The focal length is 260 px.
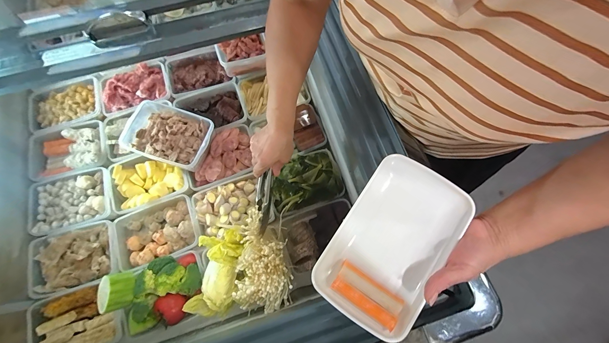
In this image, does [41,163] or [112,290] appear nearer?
[112,290]

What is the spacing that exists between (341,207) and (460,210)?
0.972ft

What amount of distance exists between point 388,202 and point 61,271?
2.286 ft

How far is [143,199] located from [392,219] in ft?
1.826

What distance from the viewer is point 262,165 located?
0.471m

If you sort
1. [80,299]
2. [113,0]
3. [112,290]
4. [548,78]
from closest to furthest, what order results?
[548,78]
[112,290]
[80,299]
[113,0]

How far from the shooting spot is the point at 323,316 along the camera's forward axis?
38.6 centimetres

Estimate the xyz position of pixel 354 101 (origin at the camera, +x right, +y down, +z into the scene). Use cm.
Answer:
(9.3, -13.0, 48.3)

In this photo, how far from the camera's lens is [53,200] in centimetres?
61.9

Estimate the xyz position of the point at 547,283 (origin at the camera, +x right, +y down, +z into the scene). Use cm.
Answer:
(112.0, 51.7, 119.7)

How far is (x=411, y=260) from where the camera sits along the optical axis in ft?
1.112

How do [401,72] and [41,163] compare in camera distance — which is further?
[41,163]

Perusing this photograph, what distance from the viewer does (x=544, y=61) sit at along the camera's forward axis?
6.60 inches

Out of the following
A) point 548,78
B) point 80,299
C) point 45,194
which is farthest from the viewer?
point 45,194

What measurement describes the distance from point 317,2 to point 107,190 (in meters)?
0.604

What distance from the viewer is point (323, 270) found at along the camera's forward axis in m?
0.335

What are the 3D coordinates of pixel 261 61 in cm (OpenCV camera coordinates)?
(-10.9, -27.9, 65.9)

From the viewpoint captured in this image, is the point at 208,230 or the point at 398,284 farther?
the point at 208,230

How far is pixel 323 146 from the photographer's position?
25.72 inches

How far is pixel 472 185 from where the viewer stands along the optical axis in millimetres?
563

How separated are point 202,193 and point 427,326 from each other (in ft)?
1.665

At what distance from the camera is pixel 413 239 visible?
345 millimetres

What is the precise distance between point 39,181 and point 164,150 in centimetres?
33.2
